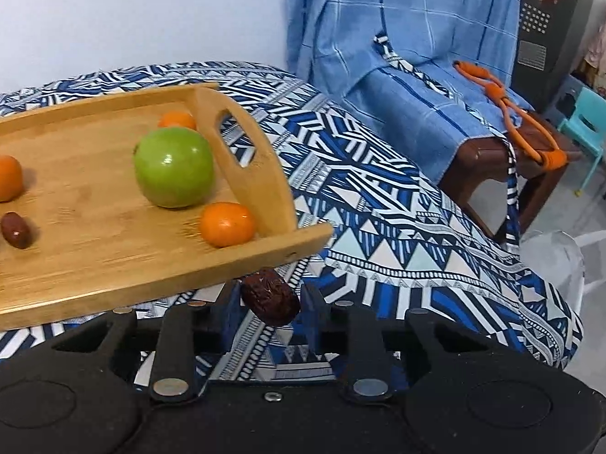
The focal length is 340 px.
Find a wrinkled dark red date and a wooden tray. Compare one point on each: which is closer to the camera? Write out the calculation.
Wrinkled dark red date: pixel (269, 296), depth ≈ 13.9 cm
Wooden tray: pixel (101, 283), depth ≈ 17.0 cm
Depths: 13.9 < 17.0
Closer: wrinkled dark red date
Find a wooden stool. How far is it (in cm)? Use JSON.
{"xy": [498, 156], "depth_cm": 39.1}
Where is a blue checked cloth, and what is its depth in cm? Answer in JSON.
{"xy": [411, 33], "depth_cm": 57.7}
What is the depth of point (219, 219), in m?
0.208
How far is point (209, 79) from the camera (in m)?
0.487
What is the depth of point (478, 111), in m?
0.457
